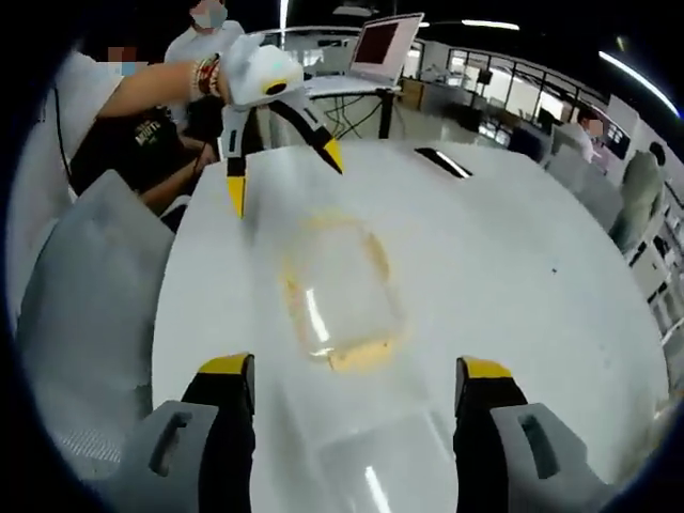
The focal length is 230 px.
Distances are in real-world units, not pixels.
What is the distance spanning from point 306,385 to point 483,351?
180 mm

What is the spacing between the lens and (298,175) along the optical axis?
1.291 ft

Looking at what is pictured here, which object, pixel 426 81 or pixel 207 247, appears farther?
pixel 426 81

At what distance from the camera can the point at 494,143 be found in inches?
126.78

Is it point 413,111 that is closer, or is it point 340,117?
point 340,117

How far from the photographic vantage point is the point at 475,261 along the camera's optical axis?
0.902 feet

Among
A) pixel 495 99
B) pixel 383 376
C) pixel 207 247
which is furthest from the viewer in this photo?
pixel 495 99

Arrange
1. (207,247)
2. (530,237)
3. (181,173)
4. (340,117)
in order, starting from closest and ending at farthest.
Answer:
(207,247) < (530,237) < (181,173) < (340,117)

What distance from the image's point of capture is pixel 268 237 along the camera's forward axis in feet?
0.936

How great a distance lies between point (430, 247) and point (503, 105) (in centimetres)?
508.3

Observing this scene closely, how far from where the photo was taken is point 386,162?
17.47 inches

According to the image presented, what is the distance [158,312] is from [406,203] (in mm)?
390

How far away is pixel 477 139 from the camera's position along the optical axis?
128.47 inches

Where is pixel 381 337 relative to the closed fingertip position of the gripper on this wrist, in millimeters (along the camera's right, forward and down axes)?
(18, 78, 18)

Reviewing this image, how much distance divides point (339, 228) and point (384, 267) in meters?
0.085

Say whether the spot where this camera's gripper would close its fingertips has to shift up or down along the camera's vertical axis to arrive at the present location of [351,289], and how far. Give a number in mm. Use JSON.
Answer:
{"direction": "up", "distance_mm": 24}

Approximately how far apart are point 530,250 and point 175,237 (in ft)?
1.930

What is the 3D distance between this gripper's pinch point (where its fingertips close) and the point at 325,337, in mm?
85

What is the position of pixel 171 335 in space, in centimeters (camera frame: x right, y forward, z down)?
(-20.1, 18.5, 8.4)

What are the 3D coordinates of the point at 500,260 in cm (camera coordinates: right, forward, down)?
(21.9, 27.9, 0.0)

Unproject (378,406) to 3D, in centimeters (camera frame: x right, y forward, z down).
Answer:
(2.4, 16.3, 12.5)

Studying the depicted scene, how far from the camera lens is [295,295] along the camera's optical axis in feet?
0.759

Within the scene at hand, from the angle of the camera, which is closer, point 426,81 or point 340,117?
point 340,117

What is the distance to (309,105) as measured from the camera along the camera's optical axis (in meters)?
0.221

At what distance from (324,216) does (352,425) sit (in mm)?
261

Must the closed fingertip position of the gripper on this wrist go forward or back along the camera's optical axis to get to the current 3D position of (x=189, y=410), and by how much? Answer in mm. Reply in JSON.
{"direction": "back", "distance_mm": 76}

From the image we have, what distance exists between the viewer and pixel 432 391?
0.560ft
